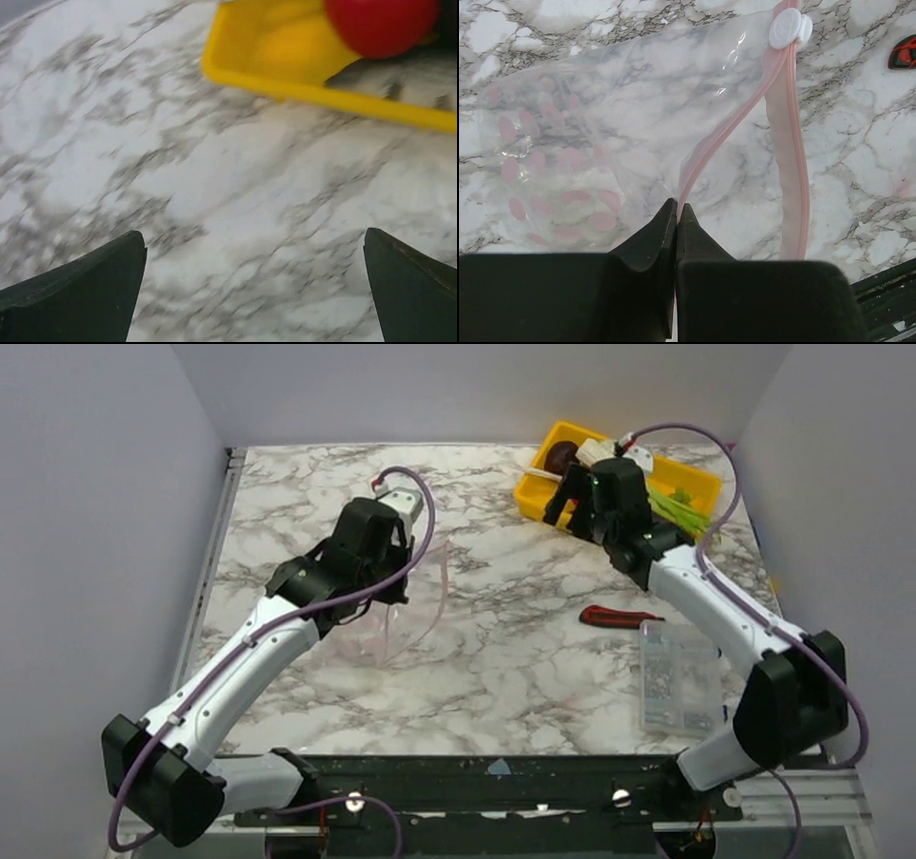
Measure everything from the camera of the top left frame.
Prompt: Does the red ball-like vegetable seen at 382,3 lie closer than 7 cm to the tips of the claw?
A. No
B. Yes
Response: A. No

